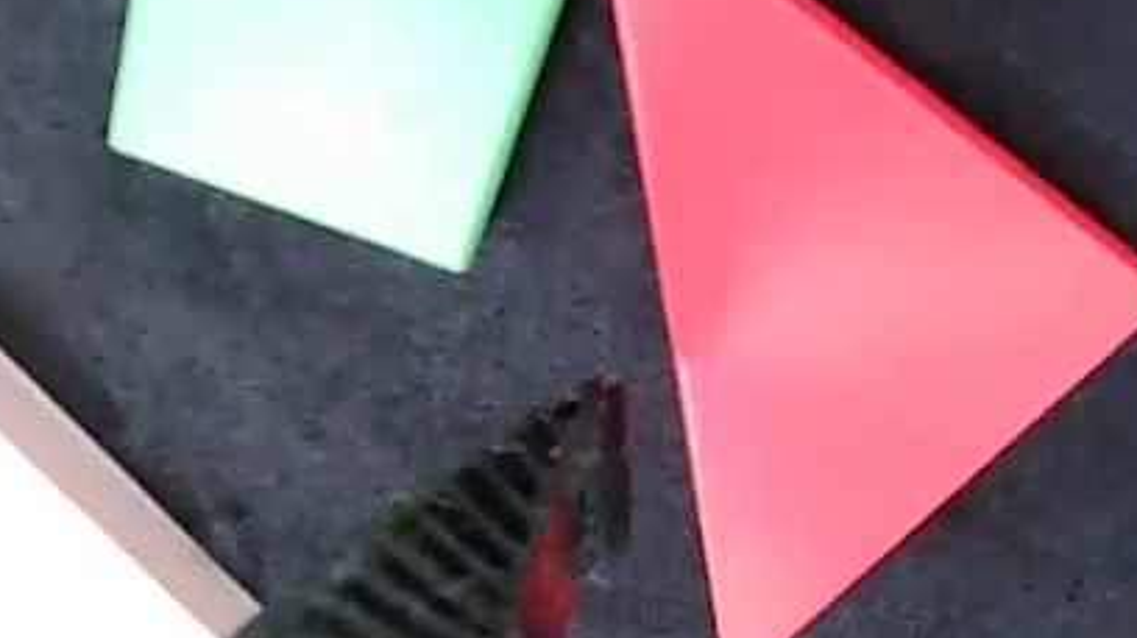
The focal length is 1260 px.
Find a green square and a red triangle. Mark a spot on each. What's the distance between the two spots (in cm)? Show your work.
Green square: at (335, 18), depth: about 11.4 cm
Red triangle: at (840, 296), depth: about 13.1 cm
Gap in the image plane: about 5.4 cm
Depth gap = 13.1 - 11.4 = 1.7 cm
Total distance = sqrt(gap in the image plane^2 + depth gap^2) = sqrt(5.4^2 + 1.7^2) = 5.7 cm
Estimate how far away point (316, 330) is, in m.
0.142
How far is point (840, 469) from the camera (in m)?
0.142
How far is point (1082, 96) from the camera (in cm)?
12.3
